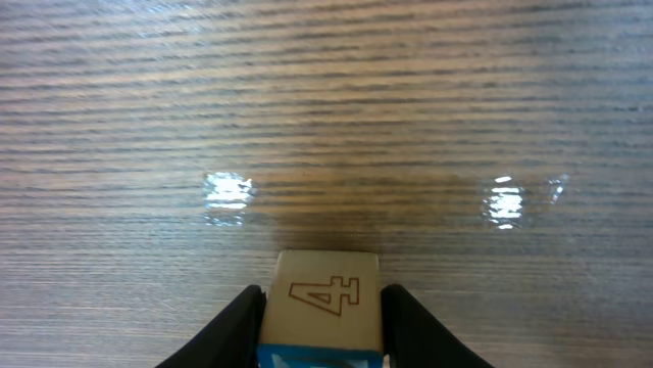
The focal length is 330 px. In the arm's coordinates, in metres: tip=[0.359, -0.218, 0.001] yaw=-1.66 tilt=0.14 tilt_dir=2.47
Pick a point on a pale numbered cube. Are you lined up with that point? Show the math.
Pale numbered cube: pixel (324, 301)
Going straight down, the gripper lands at: (328, 271)
Offset right in the picture ≈ 0.000 m
Offset up in the picture ≈ 0.010 m, after correcting for the viewing angle (in raw pixels, the point is below the landing spot)
Picture right, in the arm's axes = (cos(yaw), sin(yaw)) = (cos(-1.66), sin(-1.66)) = (-0.089, -0.996)
Picture up, in the arm's axes = (-sin(yaw), cos(yaw)) = (0.996, -0.089)
Move = offset right × picture right + offset up × picture up = 0.000 × (-0.089, -0.996) + 0.010 × (0.996, -0.089) = (0.010, -0.001) m
Goal = tip + move = (0.359, -0.218) + (0.010, -0.001) = (0.369, -0.219) m
Length of the move = √(0.010² + (-0.001)²) = 0.010 m
Lined up (within 0.02 m)? 0.010 < 0.02, so yes
